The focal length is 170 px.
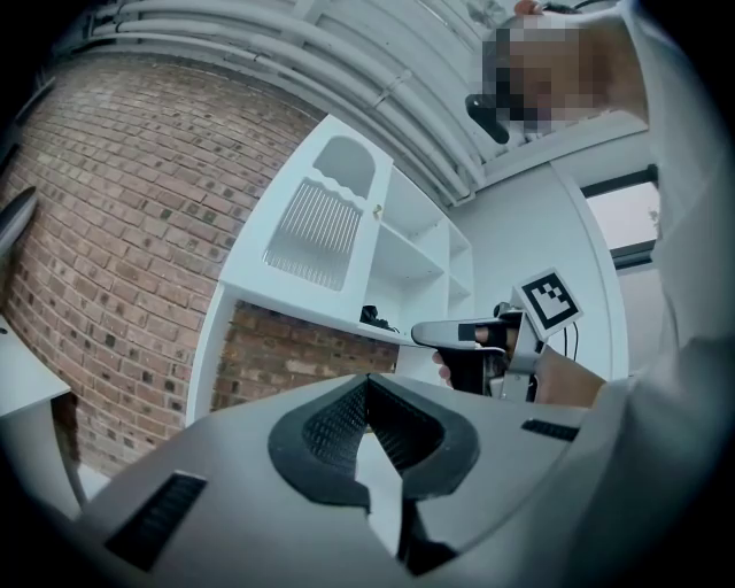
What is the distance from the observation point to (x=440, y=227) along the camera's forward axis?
83.0 cm

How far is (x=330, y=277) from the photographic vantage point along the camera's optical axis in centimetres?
38.7

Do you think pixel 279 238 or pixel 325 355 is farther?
pixel 325 355

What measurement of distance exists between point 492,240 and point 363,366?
134.5 cm

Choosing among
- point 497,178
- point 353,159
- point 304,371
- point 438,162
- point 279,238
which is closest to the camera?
point 279,238

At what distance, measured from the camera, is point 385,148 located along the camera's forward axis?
1.118 meters

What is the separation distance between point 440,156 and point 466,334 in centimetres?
137.0

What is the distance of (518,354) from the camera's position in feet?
0.408

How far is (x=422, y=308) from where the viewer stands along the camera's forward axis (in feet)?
2.462

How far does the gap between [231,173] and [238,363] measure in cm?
73.3

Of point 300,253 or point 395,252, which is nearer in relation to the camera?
point 300,253

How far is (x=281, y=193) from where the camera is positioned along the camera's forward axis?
13.03 inches

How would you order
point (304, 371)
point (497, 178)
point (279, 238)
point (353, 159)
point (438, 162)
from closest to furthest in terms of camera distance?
point (279, 238), point (353, 159), point (304, 371), point (438, 162), point (497, 178)

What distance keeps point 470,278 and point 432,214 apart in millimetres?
418

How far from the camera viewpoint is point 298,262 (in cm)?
35.0

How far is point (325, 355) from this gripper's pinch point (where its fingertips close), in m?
0.626

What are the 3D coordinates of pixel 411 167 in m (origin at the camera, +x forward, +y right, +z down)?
(1.254, 0.377, -1.044)

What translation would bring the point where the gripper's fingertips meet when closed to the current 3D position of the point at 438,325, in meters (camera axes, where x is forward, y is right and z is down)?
(0.080, 0.074, -0.014)

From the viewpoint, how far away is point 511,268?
40.23 inches

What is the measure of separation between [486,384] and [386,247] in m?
0.539

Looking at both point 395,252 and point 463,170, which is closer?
point 395,252

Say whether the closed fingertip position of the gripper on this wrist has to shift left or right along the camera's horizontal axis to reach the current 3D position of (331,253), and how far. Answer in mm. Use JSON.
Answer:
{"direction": "left", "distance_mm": 91}

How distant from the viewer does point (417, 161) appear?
1.099 meters

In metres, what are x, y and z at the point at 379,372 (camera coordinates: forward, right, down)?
(0.822, 0.064, 0.411)

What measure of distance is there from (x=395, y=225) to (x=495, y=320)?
0.877 meters

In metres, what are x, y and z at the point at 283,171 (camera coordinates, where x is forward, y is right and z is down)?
(0.336, -0.196, -0.280)

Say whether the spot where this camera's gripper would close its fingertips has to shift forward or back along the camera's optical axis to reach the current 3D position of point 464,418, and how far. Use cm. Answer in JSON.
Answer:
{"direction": "back", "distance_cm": 6.0}
